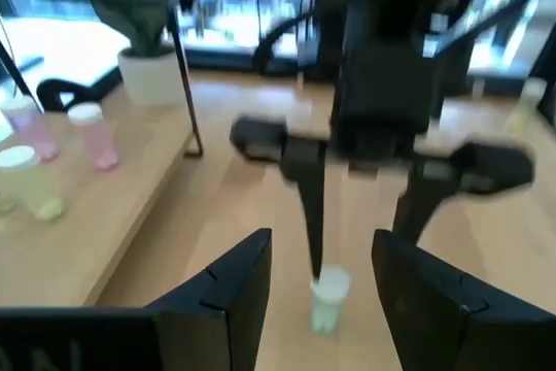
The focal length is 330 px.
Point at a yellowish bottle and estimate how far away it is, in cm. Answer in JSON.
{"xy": [15, 161], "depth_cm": 24.2}
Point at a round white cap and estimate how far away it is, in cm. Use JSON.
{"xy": [20, 104], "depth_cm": 30.5}
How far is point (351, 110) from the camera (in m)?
0.176
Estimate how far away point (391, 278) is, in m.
0.089
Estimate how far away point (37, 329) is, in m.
0.035
